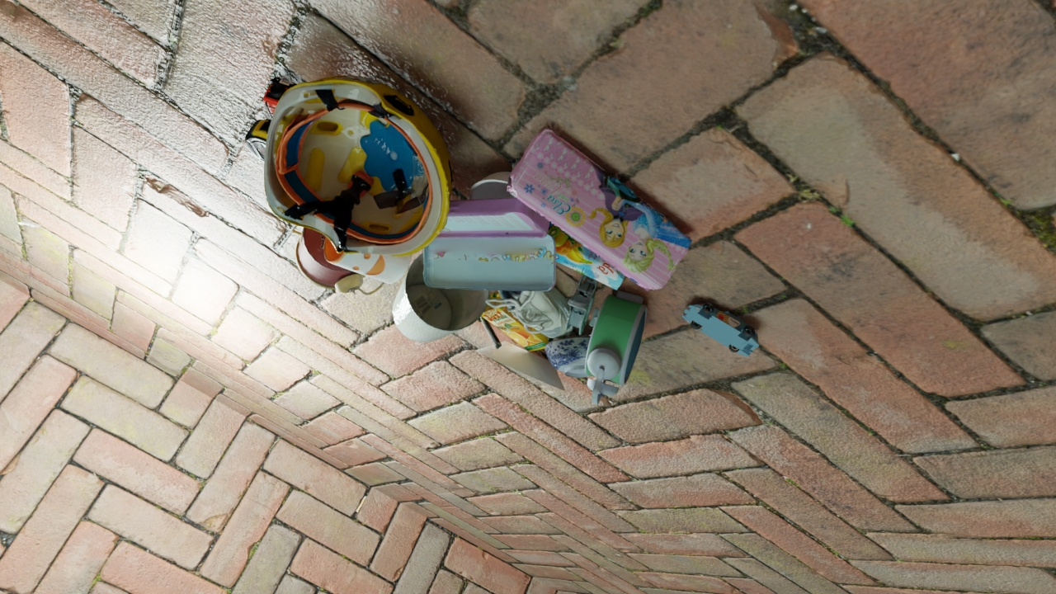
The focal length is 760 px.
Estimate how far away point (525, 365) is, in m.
1.317
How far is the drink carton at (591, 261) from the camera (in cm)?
101.9
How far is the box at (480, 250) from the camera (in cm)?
99.0
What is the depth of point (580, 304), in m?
1.089
